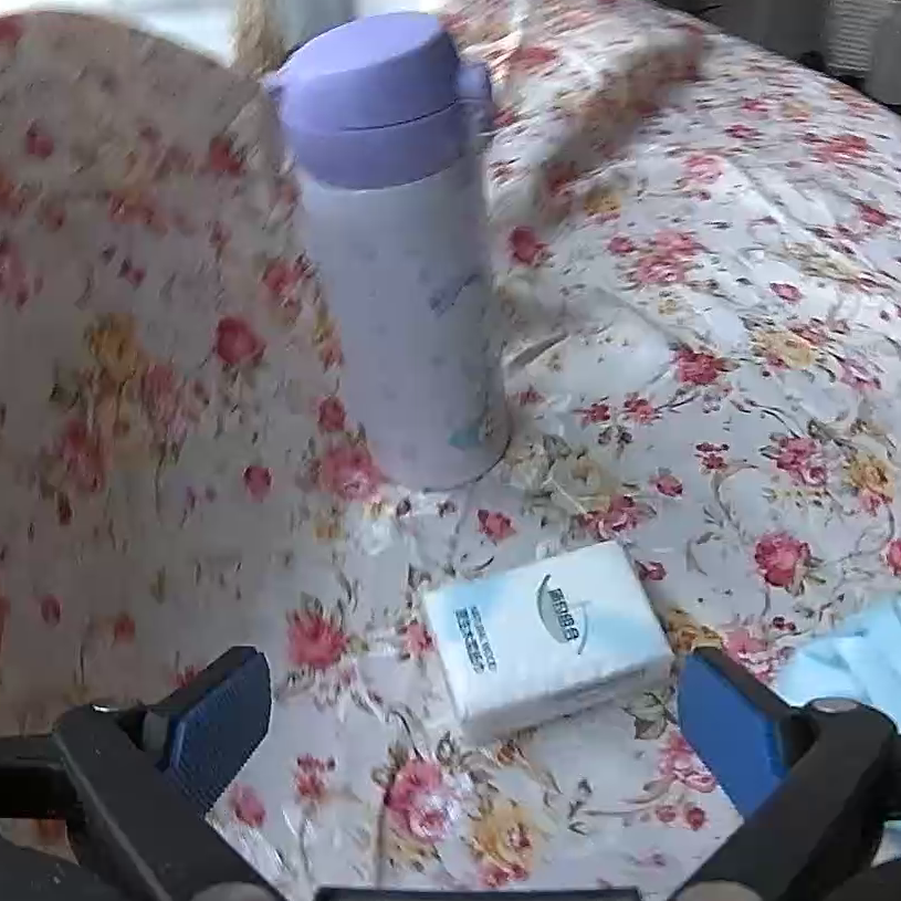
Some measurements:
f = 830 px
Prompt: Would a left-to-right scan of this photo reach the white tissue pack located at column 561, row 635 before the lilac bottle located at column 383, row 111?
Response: no

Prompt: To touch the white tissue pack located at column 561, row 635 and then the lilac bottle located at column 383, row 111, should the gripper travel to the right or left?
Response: left

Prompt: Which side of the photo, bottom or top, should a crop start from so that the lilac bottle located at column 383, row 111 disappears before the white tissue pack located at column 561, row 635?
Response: top

